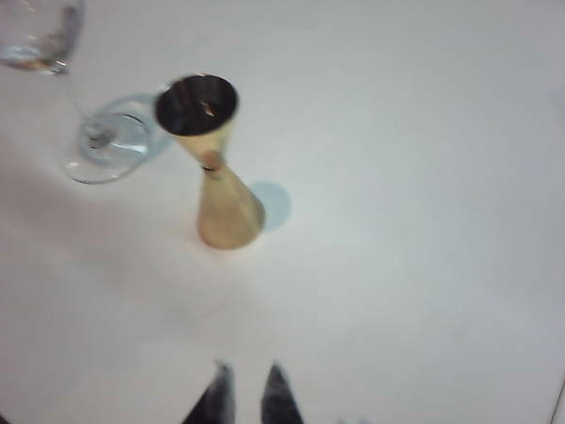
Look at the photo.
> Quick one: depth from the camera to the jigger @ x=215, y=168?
10.3 in.
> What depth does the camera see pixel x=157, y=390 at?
10.7 in.
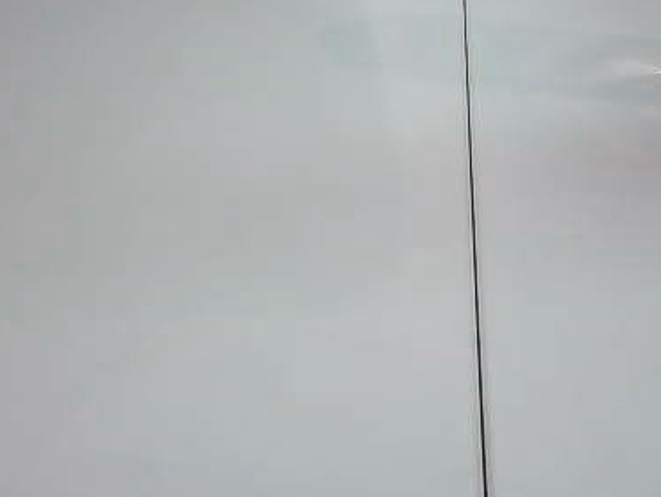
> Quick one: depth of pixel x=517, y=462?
9.0 in.
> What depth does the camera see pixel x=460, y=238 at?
11.9 in.
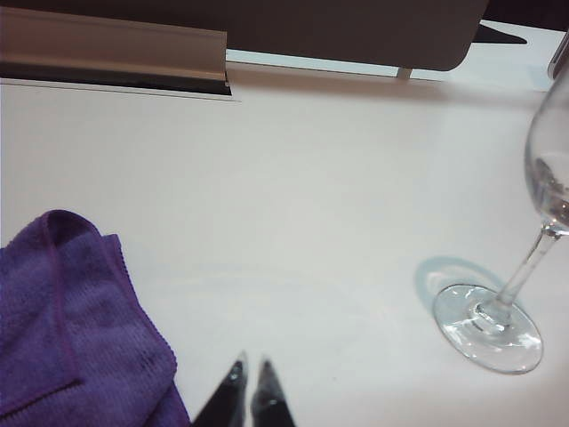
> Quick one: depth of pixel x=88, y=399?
7.5 in.
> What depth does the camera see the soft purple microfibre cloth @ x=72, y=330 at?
8.7 in.
